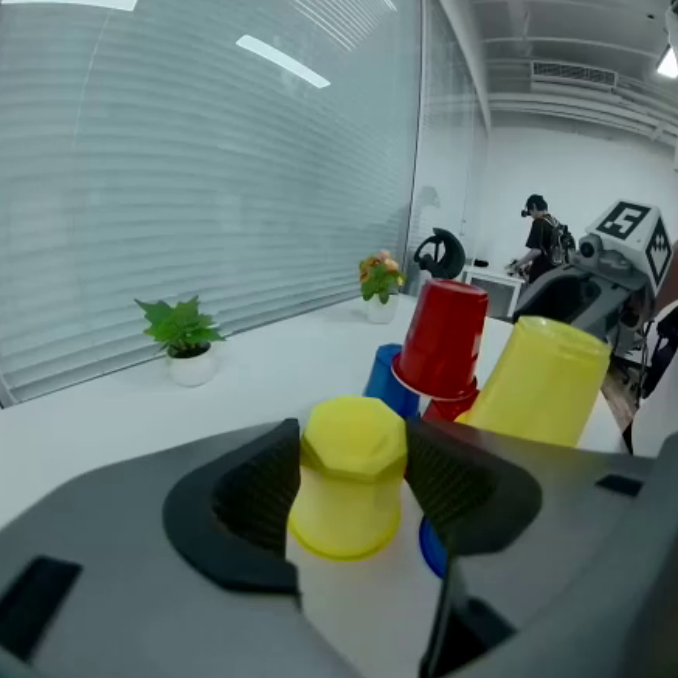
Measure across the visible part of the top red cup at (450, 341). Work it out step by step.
True span ~ 5.3 cm
Edge pixels: (408, 329), (478, 350)
Span in pixels = sqrt((478 - 408)**2 + (350 - 329)**2) = 73 px
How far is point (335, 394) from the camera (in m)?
0.274
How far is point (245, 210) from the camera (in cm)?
35.9
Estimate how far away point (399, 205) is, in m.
0.783
